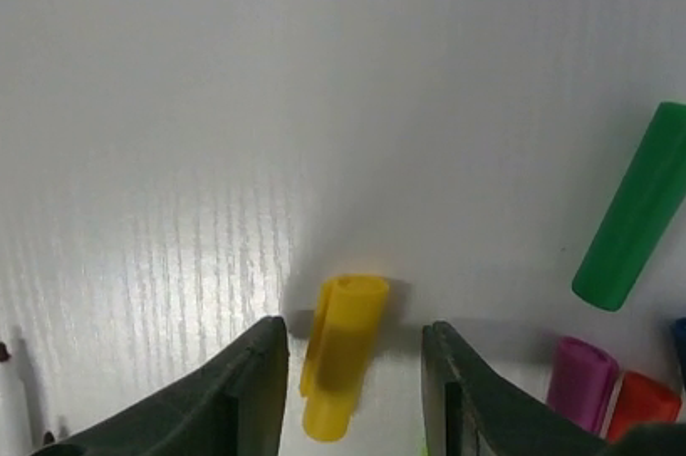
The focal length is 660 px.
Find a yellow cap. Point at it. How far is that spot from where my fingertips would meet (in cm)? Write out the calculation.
Where the fingertips would meet: at (366, 326), depth ≈ 14.9 cm
Yellow cap: at (351, 305), depth ≈ 14.3 cm
Ahead = object depth − fingertip depth = 14.3 − 14.9 = -0.6 cm
Right of the fingertips ≈ -0.3 cm
Down from the fingertips ≈ -0.5 cm
Distance = √(ahead² + right² + down²) = √((-0.6)² + (-0.3)² + (-0.5)²) = 0.8 cm
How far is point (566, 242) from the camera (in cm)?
13.8
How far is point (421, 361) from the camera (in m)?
0.145
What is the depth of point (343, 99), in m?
0.132
